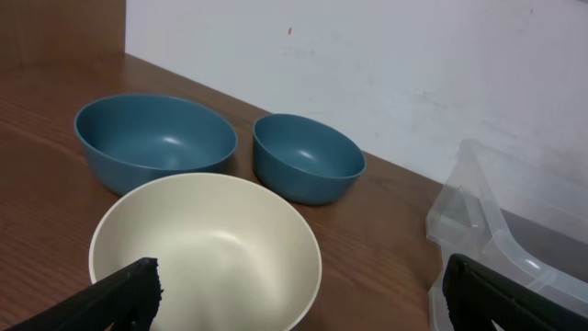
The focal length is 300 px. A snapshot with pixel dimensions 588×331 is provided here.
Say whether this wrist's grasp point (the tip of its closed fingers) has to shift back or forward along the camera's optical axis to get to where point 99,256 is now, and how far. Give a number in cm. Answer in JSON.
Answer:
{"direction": "forward", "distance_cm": 10.3}

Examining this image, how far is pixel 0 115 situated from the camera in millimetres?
375

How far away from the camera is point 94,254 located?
189mm

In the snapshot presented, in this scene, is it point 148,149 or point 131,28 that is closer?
point 148,149

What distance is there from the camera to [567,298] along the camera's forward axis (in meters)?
0.20

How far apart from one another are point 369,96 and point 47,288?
536mm

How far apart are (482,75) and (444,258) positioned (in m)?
0.33

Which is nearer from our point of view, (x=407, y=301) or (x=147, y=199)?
(x=147, y=199)

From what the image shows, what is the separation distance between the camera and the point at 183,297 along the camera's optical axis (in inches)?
9.72

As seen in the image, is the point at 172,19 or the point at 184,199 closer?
the point at 184,199

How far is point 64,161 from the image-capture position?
1.121 feet

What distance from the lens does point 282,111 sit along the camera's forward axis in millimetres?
640

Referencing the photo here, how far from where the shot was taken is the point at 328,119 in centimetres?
62.0

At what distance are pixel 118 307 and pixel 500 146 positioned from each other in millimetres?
645

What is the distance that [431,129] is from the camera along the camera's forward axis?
0.57 metres

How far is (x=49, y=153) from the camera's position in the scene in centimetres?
34.5

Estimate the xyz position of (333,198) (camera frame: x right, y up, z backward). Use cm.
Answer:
(5.0, -4.2, -40.1)

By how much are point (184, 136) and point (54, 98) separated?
0.701 feet

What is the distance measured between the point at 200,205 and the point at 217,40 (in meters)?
0.44

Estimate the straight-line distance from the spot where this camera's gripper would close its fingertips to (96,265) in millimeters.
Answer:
158

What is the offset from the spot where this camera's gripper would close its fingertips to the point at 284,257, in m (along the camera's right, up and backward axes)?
(-0.010, -0.052, -0.185)

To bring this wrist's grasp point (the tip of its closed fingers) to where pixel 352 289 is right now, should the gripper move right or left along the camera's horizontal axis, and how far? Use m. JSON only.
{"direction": "right", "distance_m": 0.061}

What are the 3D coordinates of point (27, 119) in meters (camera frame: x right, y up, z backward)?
(-0.349, 0.060, -0.383)

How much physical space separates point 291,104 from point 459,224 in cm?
39.8

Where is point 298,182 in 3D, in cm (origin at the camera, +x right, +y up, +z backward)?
(0.3, -2.0, -36.7)

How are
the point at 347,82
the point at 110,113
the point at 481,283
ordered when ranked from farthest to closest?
the point at 347,82 → the point at 110,113 → the point at 481,283

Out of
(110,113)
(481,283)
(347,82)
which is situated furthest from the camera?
(347,82)
